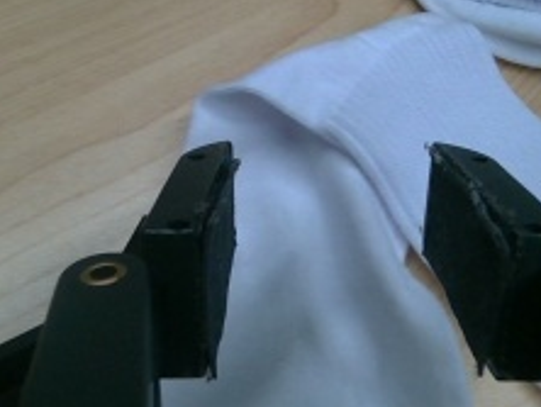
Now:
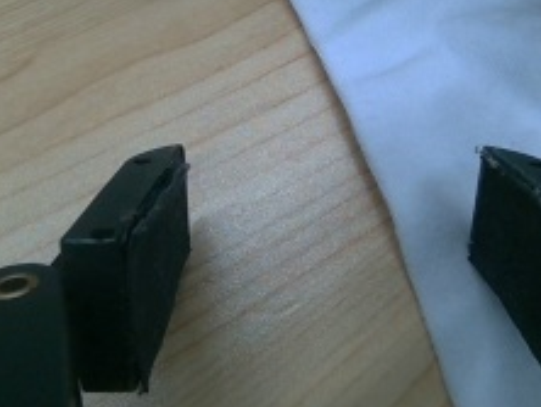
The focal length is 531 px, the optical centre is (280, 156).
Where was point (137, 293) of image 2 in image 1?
on the gripper
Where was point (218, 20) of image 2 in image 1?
[149, 112]
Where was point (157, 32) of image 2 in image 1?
[93, 123]
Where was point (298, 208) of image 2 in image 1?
hidden
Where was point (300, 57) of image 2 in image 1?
hidden
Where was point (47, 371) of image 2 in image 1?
on the gripper
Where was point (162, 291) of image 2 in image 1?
on the gripper
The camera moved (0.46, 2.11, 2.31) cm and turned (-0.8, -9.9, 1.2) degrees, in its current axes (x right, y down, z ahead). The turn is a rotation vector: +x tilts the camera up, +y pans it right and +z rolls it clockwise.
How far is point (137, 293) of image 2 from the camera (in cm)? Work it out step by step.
In image 1: it moves with the camera, so can't triangulate
Estimated depth ≈ 6.6 cm
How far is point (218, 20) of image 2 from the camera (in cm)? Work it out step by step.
In image 1: (149, 112)
Lens distortion: small
Corrected for the turn = (149, 112) rotated by (0.8, 9.9, -1.2) degrees = (242, 108)
Parallax in y = 108 − 20 = 88 px
Pixels from centre = 108 − 156 = -48 px
Depth = (focal length × move down − pixels from centre × move ahead) ÷ parallax = (531 × 2.11 − (-48) × 2.31) ÷ 88 = (1120.41 − (-110.88)) ÷ 88 = 1231.29 ÷ 88 = 14.0 cm
